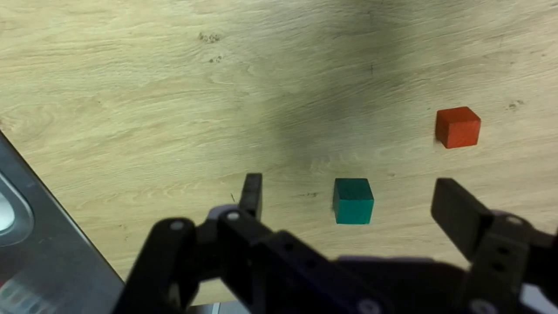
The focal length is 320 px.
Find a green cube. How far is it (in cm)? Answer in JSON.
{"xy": [353, 199], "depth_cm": 46.2}
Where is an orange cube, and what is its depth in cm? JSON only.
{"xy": [458, 121], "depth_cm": 39.7}
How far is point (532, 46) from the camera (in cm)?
38.6
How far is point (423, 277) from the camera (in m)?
0.09
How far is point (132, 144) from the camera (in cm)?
46.2
